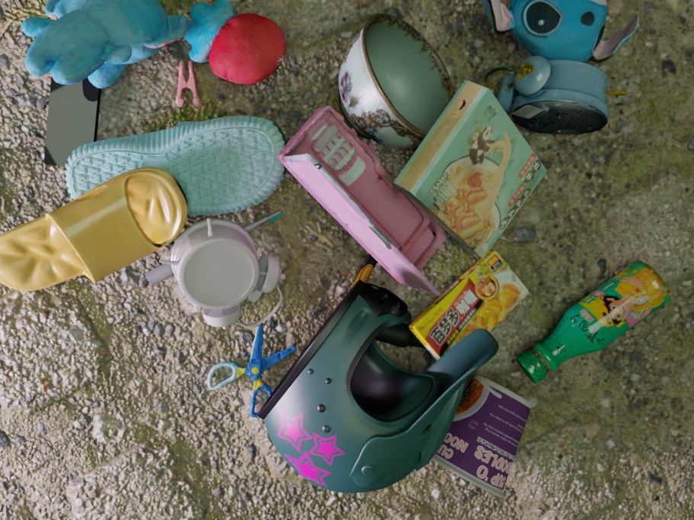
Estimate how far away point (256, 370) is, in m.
0.91
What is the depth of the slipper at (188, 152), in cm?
85.3
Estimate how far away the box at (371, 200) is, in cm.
81.9
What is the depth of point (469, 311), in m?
0.90
